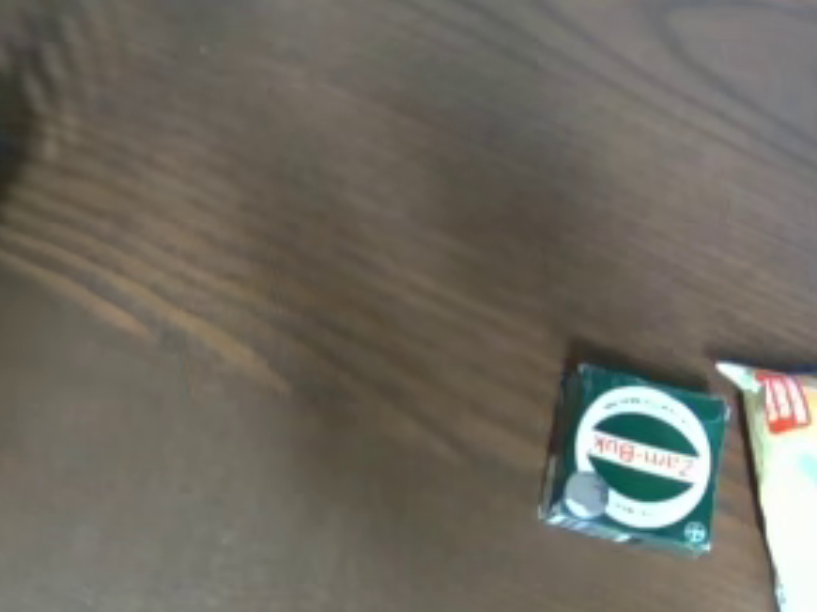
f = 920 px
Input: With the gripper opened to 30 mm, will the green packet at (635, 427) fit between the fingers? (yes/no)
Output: No
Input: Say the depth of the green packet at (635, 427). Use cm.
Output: Looks like 35.9 cm.
